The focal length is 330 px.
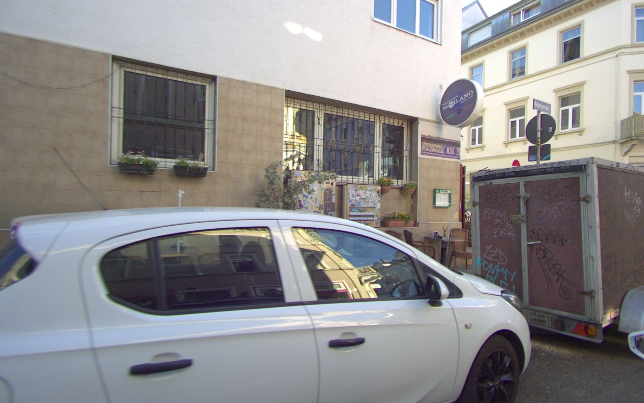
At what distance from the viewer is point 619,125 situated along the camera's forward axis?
1614 cm

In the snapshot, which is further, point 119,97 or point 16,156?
point 119,97

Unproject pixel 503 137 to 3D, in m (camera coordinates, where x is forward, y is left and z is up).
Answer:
(21.39, -11.60, 4.13)

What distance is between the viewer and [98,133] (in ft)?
14.8

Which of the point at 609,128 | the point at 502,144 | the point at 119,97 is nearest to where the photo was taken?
the point at 119,97

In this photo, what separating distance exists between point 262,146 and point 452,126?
16.2 feet

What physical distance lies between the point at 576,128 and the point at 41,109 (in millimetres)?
22094

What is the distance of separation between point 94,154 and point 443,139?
6947 mm

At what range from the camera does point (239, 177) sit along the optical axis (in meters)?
5.50

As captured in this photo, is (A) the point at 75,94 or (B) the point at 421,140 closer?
(A) the point at 75,94

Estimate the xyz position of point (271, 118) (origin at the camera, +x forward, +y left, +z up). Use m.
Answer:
(5.77, 0.93, 1.44)

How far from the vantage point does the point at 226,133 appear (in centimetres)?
538

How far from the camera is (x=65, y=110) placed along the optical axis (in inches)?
171

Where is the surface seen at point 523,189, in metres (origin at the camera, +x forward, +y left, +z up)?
(3.72, -2.24, 0.16)

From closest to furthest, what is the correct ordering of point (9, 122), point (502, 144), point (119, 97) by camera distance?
point (9, 122), point (119, 97), point (502, 144)

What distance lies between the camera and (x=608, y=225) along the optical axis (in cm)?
348

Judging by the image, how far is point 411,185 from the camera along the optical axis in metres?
7.41

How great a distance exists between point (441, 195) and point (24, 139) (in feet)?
24.9

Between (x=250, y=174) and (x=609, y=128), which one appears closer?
(x=250, y=174)

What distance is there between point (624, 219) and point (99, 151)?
21.5 feet

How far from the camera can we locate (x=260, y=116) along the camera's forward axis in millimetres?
5656

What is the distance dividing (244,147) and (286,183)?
900 mm

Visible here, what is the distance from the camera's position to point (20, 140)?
4118mm
